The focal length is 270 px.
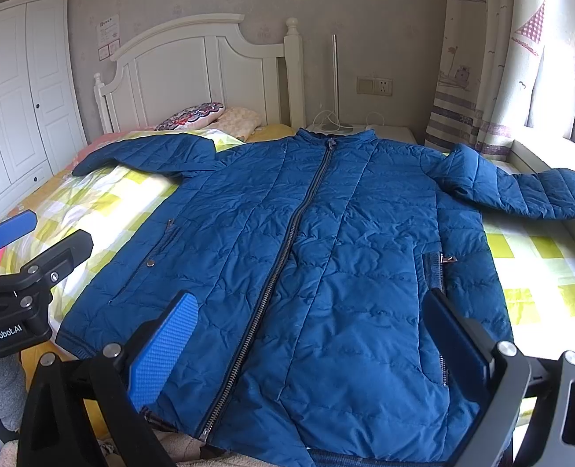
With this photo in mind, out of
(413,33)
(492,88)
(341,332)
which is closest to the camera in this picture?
(341,332)

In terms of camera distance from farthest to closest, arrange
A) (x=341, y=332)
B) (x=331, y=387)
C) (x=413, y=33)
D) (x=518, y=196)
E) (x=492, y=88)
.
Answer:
(x=413, y=33)
(x=492, y=88)
(x=518, y=196)
(x=341, y=332)
(x=331, y=387)

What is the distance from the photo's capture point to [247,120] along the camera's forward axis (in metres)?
1.233

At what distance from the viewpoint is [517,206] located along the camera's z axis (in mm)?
308

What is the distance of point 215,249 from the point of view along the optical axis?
0.339 meters

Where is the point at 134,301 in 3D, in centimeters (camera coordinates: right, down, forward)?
(-18.4, 8.3, 28.2)

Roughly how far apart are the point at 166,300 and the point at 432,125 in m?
1.105

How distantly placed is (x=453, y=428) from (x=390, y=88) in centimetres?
136.0

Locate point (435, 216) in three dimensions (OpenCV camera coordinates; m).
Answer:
(0.210, -0.022, 0.346)

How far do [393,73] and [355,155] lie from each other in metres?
0.905

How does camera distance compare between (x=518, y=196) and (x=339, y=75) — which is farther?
(x=339, y=75)

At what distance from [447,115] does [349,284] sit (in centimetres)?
95.7

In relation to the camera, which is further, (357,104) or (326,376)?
(357,104)

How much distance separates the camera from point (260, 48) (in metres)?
1.121

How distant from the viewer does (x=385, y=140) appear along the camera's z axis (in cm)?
57.6

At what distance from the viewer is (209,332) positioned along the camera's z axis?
0.800ft

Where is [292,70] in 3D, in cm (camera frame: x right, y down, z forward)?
(1.3, -78.9, 115.1)

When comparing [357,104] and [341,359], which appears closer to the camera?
[341,359]

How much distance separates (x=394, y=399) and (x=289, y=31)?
139.3 cm

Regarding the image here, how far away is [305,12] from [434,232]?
49.60 inches

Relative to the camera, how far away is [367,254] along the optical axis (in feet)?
1.003

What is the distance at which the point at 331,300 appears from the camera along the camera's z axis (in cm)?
25.6

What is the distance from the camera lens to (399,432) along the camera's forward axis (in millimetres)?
146
